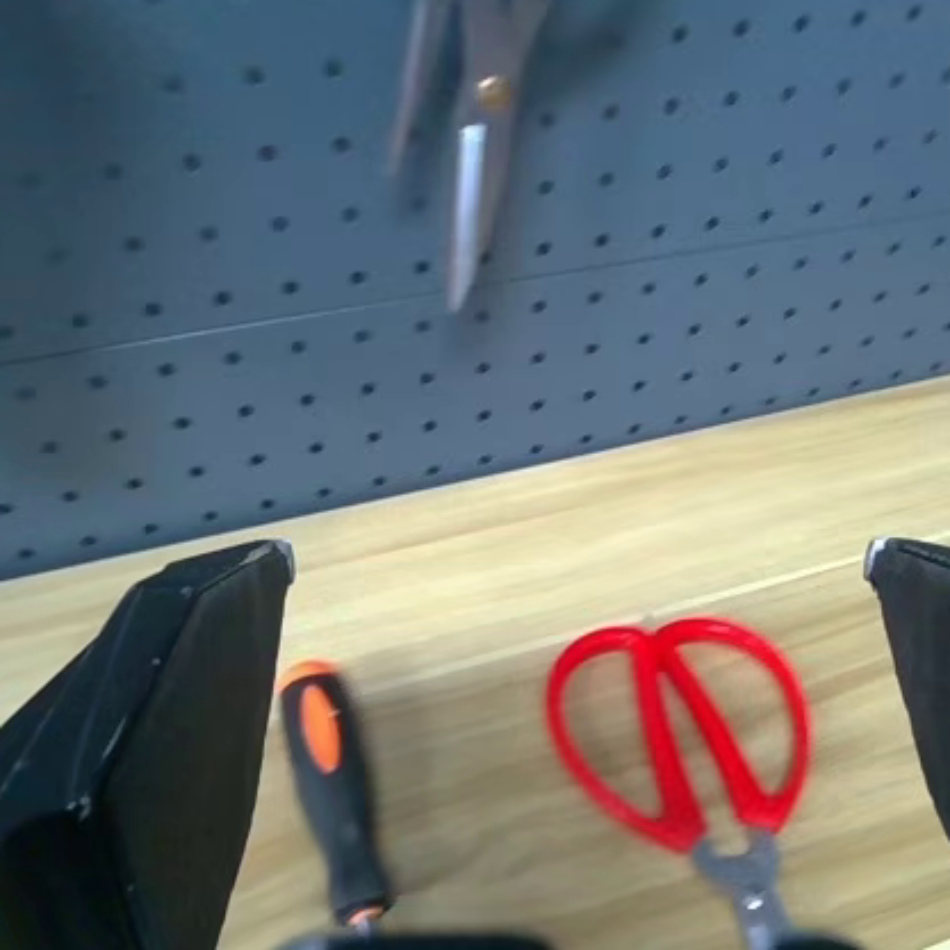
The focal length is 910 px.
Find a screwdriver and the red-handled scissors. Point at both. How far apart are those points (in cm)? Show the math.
Screwdriver: pixel (324, 739), depth ≈ 28.6 cm
Red-handled scissors: pixel (746, 875), depth ≈ 26.9 cm
Offset in the image plane ≈ 13.4 cm
Depth offset = 28.6 - 26.9 = 1.7 cm
Straight-line distance = sqrt(offset in the image plane^2 + depth offset^2) = sqrt(13.4^2 + 1.7^2) = 13.5 cm
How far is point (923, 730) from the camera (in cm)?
9.5
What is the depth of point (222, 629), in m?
0.08
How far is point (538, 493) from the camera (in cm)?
39.5
